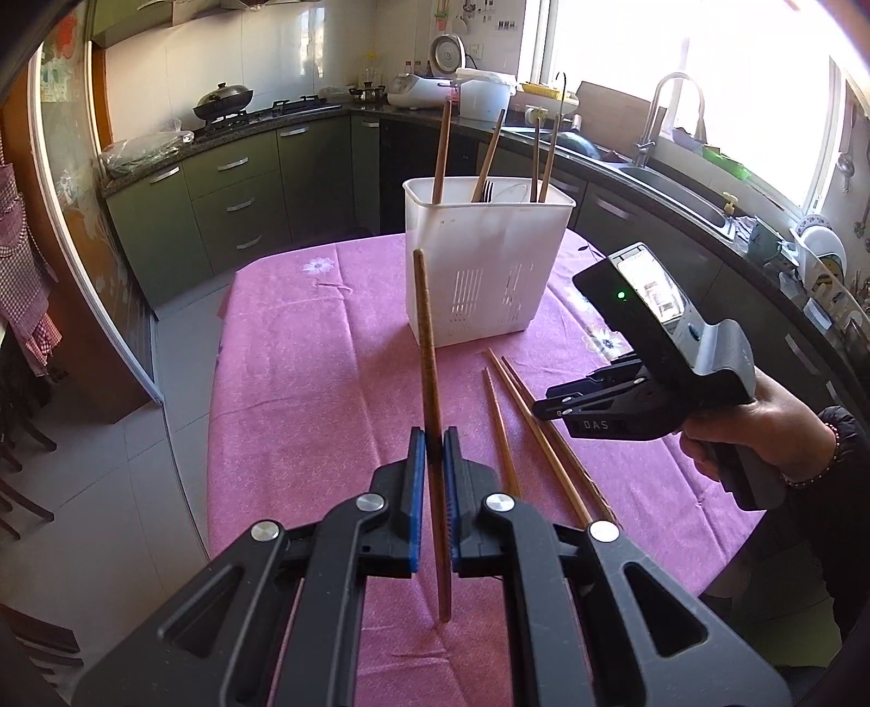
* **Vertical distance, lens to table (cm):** 24.8
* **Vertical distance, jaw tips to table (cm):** 12.8
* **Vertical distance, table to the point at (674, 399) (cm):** 13.2
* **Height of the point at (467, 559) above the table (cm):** 16.9
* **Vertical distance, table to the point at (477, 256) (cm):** 10.9
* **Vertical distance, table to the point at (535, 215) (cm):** 14.6
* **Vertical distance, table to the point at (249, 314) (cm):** 0.0
